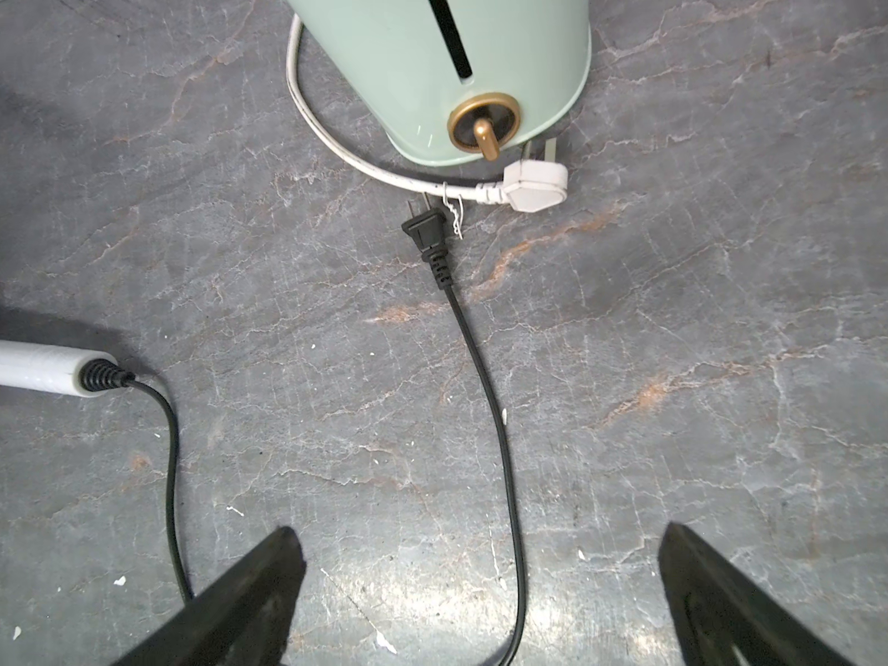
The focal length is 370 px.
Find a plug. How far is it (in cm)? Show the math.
Location: (536, 178)
Endpoints: (501, 188), (563, 165)
Apparent span = sqrt((563 - 501)**2 + (188 - 165)**2) = 66 px
Real span ~ 3.7 cm
Depth = focal length * real span / apparent span = 370 * 3.7 / 66 = 20.7 cm
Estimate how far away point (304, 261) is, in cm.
27.6
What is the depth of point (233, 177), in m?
0.299
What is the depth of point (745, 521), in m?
0.193
